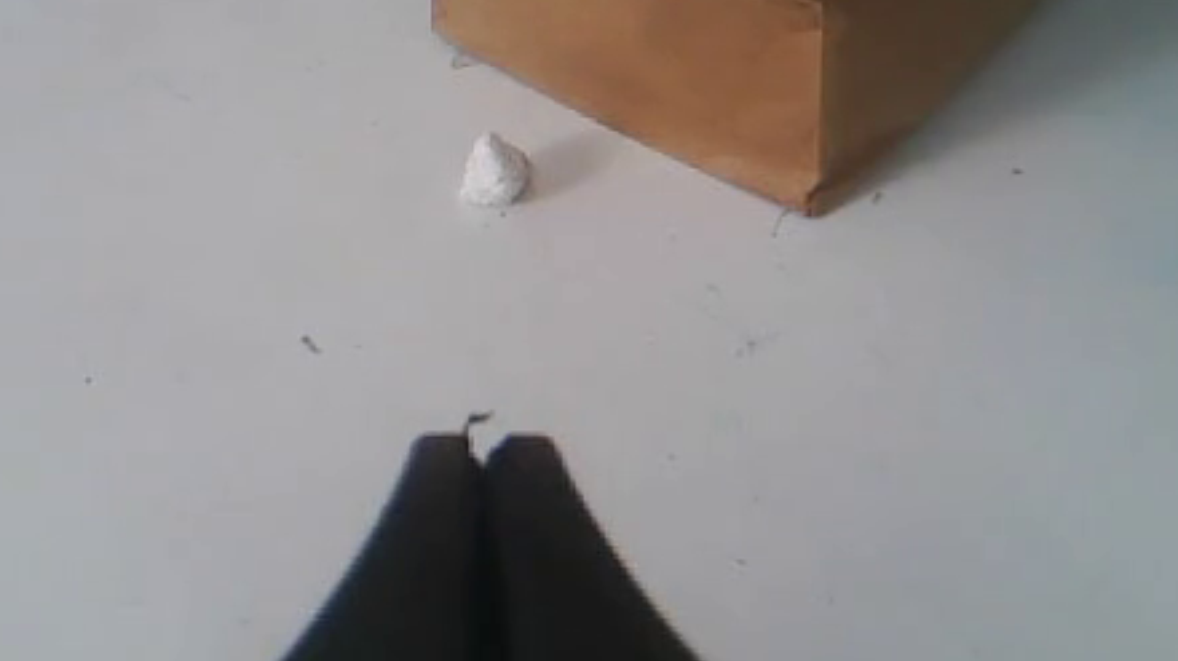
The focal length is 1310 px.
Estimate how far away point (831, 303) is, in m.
0.313
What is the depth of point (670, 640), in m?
0.084
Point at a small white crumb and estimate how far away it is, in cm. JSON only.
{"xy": [496, 177], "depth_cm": 35.0}
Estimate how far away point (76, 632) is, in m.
0.278
